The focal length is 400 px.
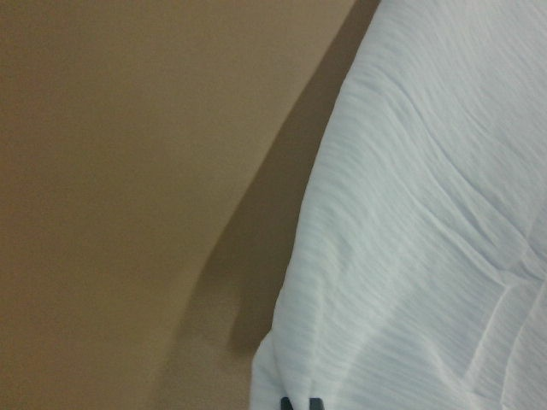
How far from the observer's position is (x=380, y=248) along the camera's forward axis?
0.195 m

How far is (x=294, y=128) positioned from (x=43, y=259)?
4.74 inches

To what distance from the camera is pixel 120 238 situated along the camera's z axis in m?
0.166

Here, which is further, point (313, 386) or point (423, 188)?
point (423, 188)

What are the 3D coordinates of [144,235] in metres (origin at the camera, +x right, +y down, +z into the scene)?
(-0.055, 0.012, 0.169)

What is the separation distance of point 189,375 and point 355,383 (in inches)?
3.12

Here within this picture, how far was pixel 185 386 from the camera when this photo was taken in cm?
17.5

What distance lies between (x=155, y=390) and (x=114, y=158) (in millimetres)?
101

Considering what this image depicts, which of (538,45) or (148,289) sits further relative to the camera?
(538,45)

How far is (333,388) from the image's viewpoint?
7.40 inches

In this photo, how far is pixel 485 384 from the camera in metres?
0.220

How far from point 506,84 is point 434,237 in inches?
3.91

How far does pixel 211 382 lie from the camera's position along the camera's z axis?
7.01 inches

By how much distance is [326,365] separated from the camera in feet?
0.609

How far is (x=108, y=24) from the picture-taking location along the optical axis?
0.535 feet

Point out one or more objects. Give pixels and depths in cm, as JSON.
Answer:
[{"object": "fabric", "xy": [427, 255], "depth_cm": 20.9}]

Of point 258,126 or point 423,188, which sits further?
point 423,188

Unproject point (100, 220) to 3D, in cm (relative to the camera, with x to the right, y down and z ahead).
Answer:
(-7.1, 0.6, 16.3)
